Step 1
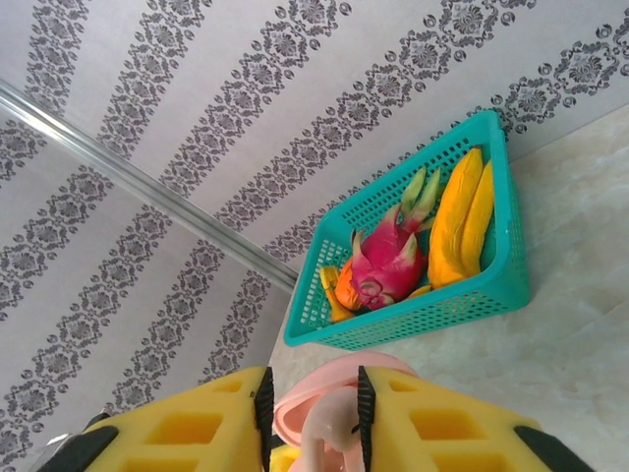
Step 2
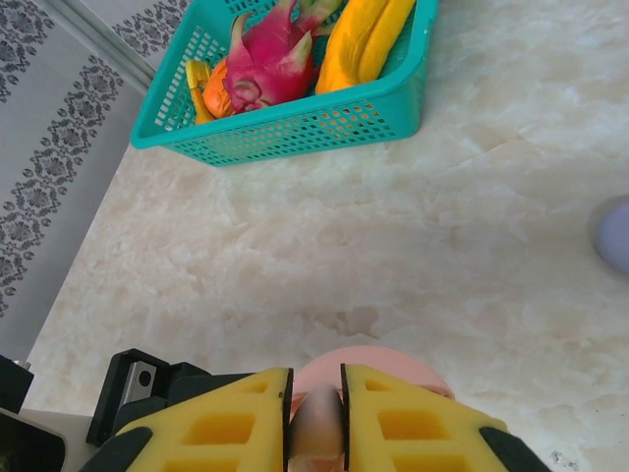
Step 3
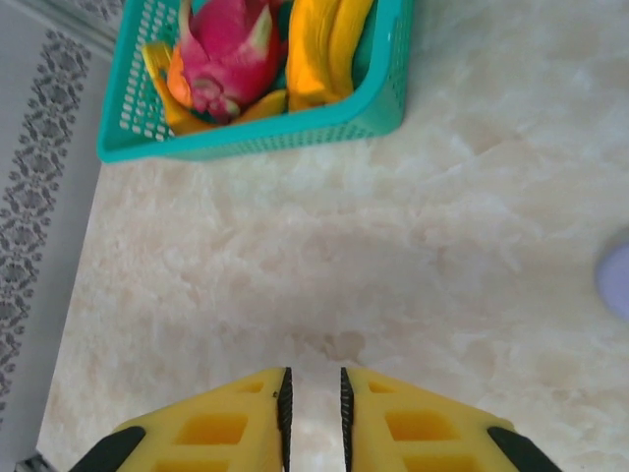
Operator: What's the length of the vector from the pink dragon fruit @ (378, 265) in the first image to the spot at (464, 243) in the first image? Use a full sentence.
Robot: The segment joining the pink dragon fruit @ (378, 265) in the first image and the spot at (464, 243) in the first image has a length of 110 mm.
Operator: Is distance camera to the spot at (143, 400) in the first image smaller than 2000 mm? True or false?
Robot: true
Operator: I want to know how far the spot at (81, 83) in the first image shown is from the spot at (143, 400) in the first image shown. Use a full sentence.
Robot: The direct distance between the spot at (81, 83) in the first image shown and the spot at (143, 400) in the first image shown works out to 563 mm.
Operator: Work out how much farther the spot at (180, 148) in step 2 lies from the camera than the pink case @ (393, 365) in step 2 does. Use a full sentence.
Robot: Compared with the pink case @ (393, 365) in step 2, the spot at (180, 148) in step 2 is farther from the lens by 353 mm.
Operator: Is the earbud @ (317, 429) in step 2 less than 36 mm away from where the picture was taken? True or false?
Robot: false
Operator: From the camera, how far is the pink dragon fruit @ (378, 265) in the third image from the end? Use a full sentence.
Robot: Relative to the camera, the pink dragon fruit @ (378, 265) in the third image from the end sits at a depth of 509 mm.
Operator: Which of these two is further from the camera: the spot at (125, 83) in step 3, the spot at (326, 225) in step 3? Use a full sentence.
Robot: As for the spot at (125, 83) in step 3 and the spot at (326, 225) in step 3, the farther away is the spot at (125, 83) in step 3.
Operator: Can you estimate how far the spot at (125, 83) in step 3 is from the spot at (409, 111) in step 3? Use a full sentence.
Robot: The segment joining the spot at (409, 111) in step 3 and the spot at (125, 83) in step 3 has a length of 323 mm.
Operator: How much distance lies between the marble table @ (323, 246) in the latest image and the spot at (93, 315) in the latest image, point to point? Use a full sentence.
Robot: The distance from the marble table @ (323, 246) in the latest image to the spot at (93, 315) in the latest image is 413 mm.
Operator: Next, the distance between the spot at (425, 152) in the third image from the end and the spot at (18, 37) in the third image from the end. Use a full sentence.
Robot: The vector from the spot at (425, 152) in the third image from the end to the spot at (18, 37) in the third image from the end has a length of 667 mm.
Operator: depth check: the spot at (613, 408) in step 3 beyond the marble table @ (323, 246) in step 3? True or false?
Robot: false
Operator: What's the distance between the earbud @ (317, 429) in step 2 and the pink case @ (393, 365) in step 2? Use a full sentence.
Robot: The direct distance between the earbud @ (317, 429) in step 2 and the pink case @ (393, 365) in step 2 works out to 32 mm.
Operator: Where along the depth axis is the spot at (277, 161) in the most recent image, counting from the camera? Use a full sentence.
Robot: The distance from the camera to the spot at (277, 161) in the most recent image comes out to 406 mm.
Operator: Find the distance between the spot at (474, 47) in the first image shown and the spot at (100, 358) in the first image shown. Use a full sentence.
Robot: distance from the spot at (474, 47) in the first image shown to the spot at (100, 358) in the first image shown is roughly 735 mm
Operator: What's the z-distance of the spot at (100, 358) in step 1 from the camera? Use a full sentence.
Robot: The photo places the spot at (100, 358) in step 1 at a depth of 663 mm.
